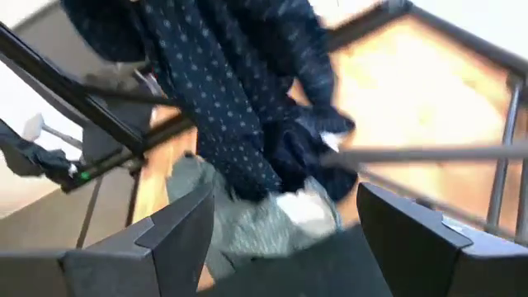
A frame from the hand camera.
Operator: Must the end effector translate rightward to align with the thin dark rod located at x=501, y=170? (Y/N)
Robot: Y
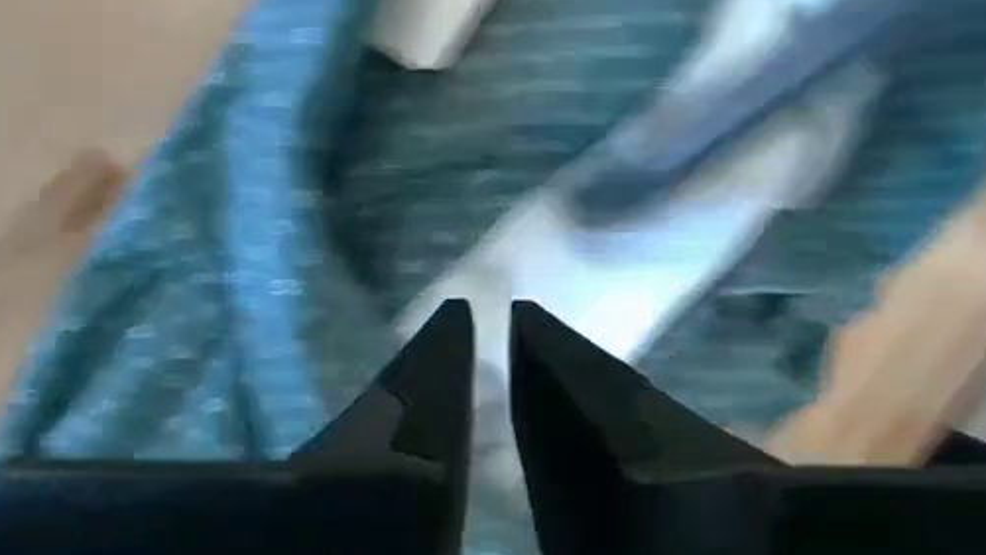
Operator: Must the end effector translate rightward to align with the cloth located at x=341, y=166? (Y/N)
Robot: N
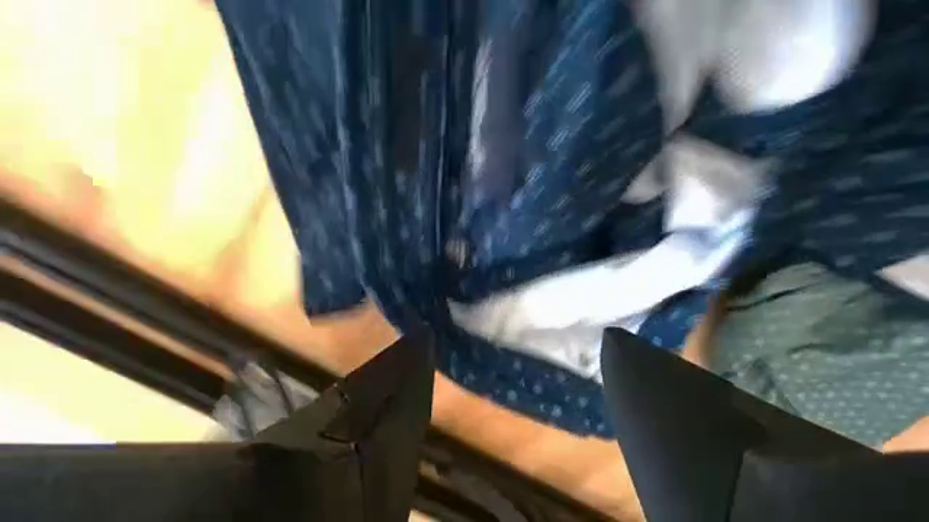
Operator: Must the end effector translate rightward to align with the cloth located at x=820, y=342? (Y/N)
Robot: Y
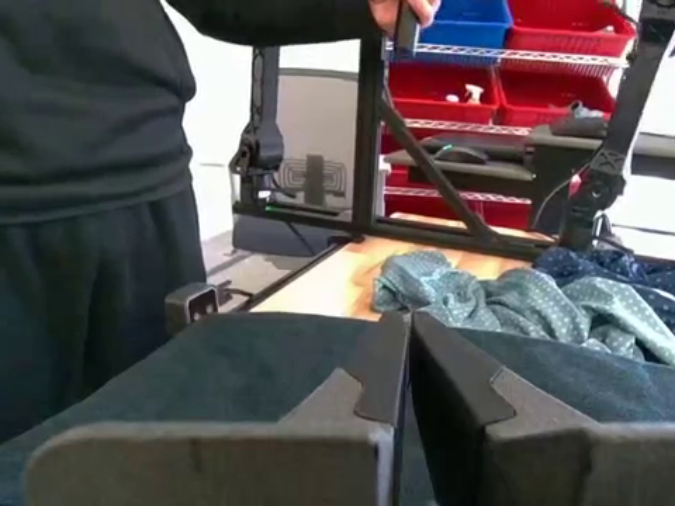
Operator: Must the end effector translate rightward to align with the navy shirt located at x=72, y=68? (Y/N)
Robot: N
